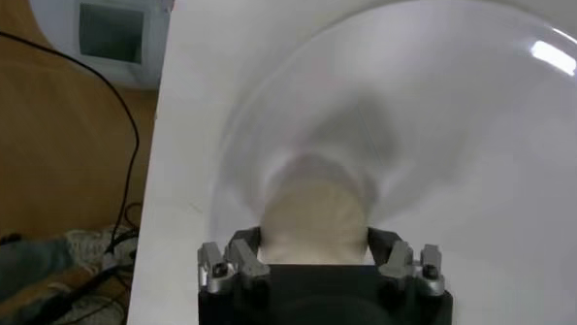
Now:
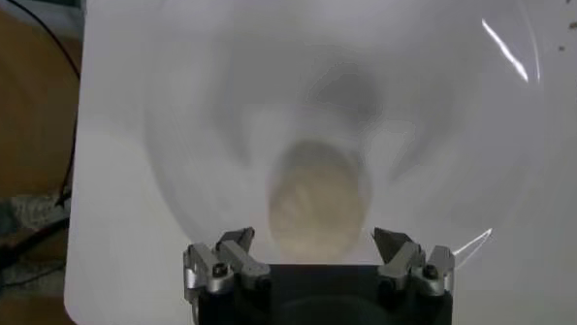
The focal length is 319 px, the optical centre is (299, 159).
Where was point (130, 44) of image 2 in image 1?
[197, 146]
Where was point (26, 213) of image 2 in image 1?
[79, 251]
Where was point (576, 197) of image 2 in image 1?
out of view
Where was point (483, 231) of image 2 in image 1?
out of view
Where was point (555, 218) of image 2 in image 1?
out of view
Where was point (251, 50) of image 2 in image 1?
[323, 155]
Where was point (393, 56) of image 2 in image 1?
[482, 161]
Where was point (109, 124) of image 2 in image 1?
[172, 226]
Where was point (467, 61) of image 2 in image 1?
[574, 167]
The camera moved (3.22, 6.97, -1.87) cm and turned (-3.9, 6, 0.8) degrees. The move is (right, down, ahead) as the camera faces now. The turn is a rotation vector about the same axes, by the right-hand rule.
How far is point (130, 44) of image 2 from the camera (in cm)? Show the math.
Same point in image 1: (197, 146)
Lens distortion: small
Without the rotation = (197, 146) rotated by (3.9, -6, -0.8) degrees = (158, 125)
Shift in y = 125 − 44 = 81 px
Pixels from centre = 125 − 159 = -34 px
Depth = (focal length × move down − pixels from centre × move ahead) ÷ shift = (319 × 6.97 − (-34) × (-1.87)) ÷ 81 = (2223.43 − 63.58) ÷ 81 = 2159.85 ÷ 81 = 26.7 cm
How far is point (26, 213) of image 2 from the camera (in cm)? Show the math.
Same point in image 1: (79, 251)
Lens distortion: small
Without the rotation = (79, 251) rotated by (3.9, -6, -0.8) degrees = (32, 238)
Shift in y = 238 − 213 = 25 px
Pixels from centre = 238 − 159 = 79 px
Depth = (focal length × move down − pixels from centre × move ahead) ÷ shift = (319 × 6.97 − 79 × (-1.87)) ÷ 25 = (2223.43 − (-147.73)) ÷ 25 = 2371.16 ÷ 25 = 94.8 cm
